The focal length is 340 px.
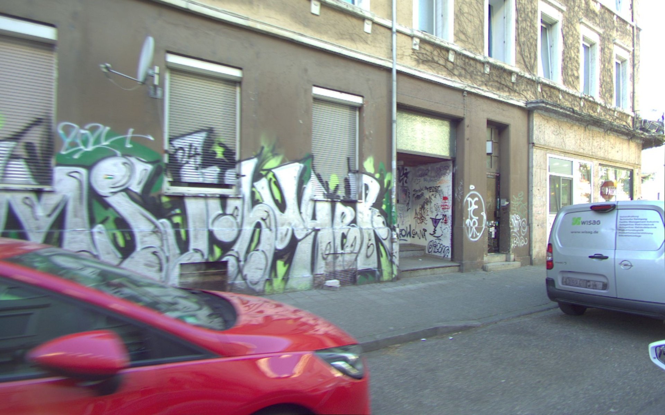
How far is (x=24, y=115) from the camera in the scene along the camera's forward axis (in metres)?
4.44

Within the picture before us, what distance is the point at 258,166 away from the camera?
584 centimetres

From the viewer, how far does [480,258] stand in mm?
8754

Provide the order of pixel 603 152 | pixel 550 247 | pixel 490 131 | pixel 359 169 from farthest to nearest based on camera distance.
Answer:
pixel 603 152
pixel 490 131
pixel 359 169
pixel 550 247

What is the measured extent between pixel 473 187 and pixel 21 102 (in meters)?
8.80

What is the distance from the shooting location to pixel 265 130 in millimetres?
5882

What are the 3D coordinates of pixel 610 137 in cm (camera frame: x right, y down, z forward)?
(1010, -257, 1252)

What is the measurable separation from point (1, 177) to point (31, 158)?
1.27 feet

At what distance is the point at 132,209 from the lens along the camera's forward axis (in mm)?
4893

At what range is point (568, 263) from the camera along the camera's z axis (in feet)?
17.0

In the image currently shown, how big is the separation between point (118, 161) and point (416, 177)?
7.39m

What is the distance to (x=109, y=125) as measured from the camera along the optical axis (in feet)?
15.6

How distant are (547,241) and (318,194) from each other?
13.1ft

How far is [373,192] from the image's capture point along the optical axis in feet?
23.3

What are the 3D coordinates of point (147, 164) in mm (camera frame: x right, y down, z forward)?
(-2739, -634, 4976)

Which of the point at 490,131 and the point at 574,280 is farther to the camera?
the point at 490,131

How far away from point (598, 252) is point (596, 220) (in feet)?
1.48

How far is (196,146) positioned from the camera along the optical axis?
5530 mm

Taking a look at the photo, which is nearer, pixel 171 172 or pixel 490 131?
pixel 171 172

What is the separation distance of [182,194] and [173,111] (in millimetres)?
1288

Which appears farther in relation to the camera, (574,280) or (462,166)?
(462,166)

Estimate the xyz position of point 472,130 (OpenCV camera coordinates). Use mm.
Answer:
(3521, -1959, 8731)

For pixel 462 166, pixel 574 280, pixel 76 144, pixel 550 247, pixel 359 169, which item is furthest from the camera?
pixel 462 166
